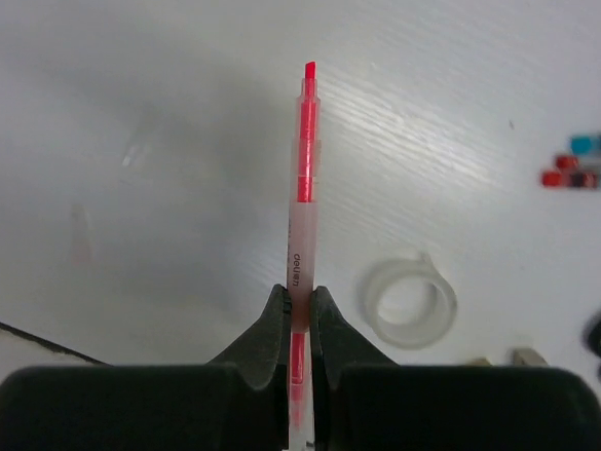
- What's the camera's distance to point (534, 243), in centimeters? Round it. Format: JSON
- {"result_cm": 23}
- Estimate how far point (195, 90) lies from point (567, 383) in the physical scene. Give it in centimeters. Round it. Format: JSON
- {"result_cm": 22}
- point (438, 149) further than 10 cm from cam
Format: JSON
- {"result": true}
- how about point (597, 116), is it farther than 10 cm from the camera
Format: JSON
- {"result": true}
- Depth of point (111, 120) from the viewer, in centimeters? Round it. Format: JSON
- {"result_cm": 22}
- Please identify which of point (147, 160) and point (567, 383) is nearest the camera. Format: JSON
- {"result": "point (567, 383)"}
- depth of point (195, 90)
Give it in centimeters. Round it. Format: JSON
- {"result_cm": 22}
